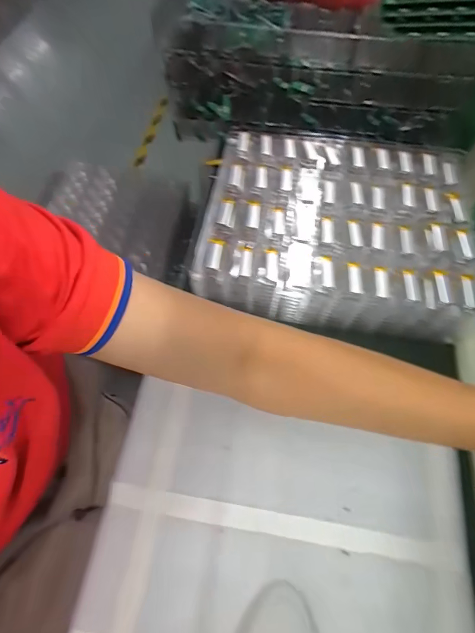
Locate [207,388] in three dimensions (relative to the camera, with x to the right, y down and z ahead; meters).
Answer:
(-0.024, 0.059, 0.270)

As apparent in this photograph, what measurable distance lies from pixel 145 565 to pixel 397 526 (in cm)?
23.5

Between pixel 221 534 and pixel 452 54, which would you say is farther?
pixel 452 54

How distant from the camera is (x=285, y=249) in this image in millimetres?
382

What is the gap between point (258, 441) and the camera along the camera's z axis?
1.127ft

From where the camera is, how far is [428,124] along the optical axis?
0.49 m

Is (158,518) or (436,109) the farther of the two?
(436,109)

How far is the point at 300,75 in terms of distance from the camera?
0.46 meters

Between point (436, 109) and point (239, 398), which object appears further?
point (436, 109)

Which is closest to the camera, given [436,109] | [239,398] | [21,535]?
[239,398]

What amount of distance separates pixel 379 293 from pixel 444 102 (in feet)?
1.09

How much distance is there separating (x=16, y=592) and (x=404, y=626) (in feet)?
1.28

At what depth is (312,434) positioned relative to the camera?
350 millimetres

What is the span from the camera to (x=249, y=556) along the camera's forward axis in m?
0.30

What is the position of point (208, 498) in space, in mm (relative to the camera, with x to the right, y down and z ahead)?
(-28, 176, 323)

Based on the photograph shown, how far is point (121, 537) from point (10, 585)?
6.96 inches

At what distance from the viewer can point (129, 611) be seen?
0.943 feet

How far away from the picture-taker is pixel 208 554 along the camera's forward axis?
305 mm

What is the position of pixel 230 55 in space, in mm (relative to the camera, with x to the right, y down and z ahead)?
(-9, -359, 453)

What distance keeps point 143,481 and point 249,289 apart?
0.23 meters

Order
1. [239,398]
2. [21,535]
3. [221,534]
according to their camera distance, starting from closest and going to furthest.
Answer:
[239,398] < [221,534] < [21,535]

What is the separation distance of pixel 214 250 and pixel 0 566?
42.7 centimetres

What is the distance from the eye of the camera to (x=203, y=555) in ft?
1.00
